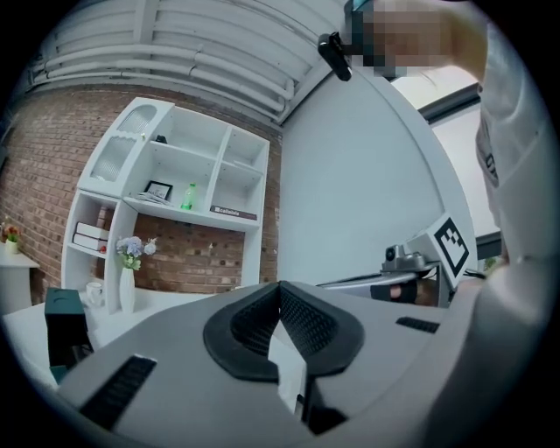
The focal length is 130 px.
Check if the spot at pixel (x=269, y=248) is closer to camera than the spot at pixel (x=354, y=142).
no

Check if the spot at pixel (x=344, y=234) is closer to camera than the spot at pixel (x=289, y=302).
no

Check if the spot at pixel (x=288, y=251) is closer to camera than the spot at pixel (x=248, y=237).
no

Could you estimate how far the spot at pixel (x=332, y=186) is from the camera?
76.0 centimeters

